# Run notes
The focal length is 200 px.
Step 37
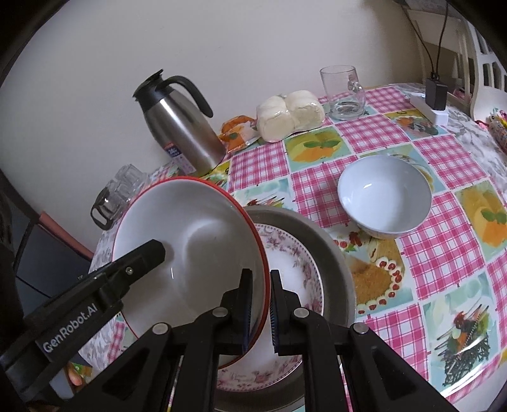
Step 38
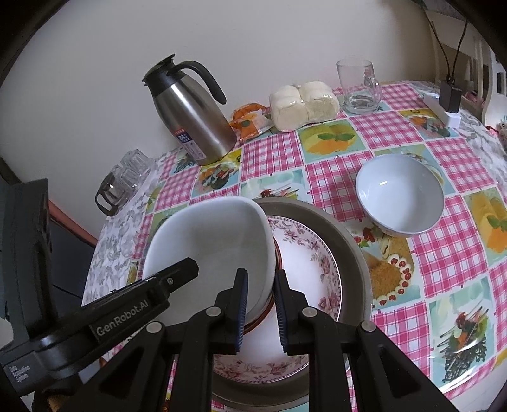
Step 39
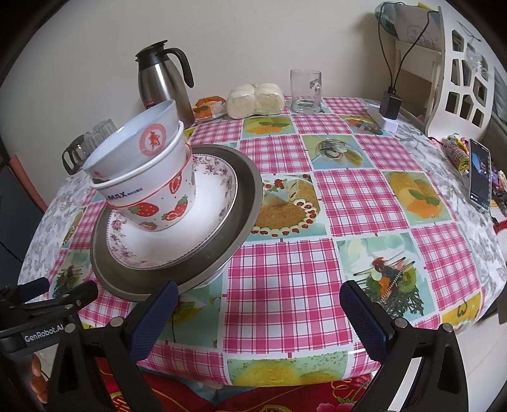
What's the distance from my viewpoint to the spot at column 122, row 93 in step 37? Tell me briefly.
41.5 centimetres from the camera.
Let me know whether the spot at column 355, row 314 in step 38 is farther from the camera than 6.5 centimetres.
yes
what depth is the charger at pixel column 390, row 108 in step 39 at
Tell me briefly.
Depth: 33.1 centimetres.
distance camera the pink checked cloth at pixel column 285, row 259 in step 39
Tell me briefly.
The depth is 21.1 centimetres.
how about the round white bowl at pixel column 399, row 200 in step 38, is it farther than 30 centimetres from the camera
no
